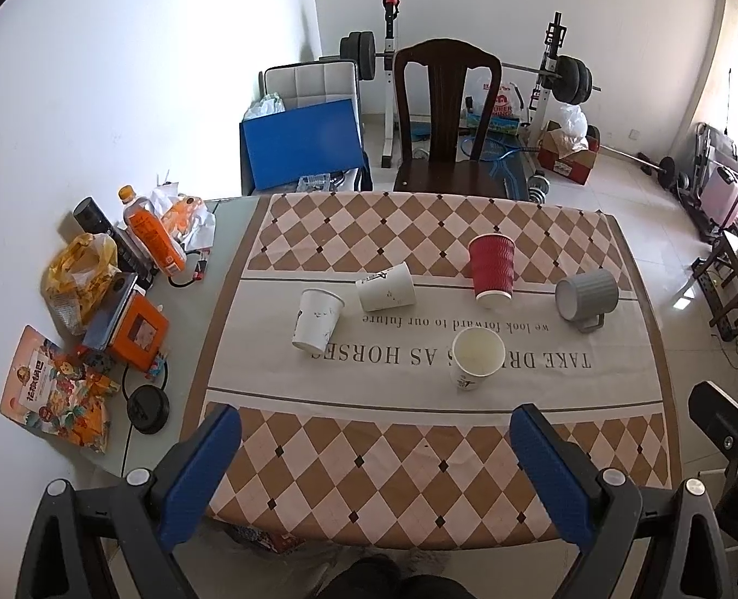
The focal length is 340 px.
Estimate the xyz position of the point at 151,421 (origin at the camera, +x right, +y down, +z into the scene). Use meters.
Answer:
(-0.382, 0.210, 0.468)

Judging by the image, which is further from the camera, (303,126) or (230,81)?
(303,126)

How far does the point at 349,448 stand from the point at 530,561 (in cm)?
99.8

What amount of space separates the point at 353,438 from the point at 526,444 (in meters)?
0.414

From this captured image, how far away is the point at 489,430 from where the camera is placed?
1.517 feet

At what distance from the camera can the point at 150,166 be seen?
66.7 centimetres

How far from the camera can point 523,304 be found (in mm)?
579

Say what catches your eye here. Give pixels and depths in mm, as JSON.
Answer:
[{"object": "red cup", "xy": [490, 276], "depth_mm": 539}, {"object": "desk", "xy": [425, 463], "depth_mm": 443}, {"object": "gray mug", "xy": [586, 294], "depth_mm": 495}]

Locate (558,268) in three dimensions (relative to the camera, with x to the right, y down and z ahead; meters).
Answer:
(0.394, -0.067, 0.620)

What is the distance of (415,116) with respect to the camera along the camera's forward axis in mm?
2295

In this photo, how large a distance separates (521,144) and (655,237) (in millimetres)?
1148

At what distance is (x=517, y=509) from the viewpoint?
1.276 feet

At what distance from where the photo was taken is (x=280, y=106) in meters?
1.191

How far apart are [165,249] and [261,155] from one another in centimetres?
73.3

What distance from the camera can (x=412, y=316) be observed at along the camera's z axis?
0.579 m

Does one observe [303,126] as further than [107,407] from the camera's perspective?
Yes

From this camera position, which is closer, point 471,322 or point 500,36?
point 471,322

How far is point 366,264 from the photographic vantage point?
2.125 ft
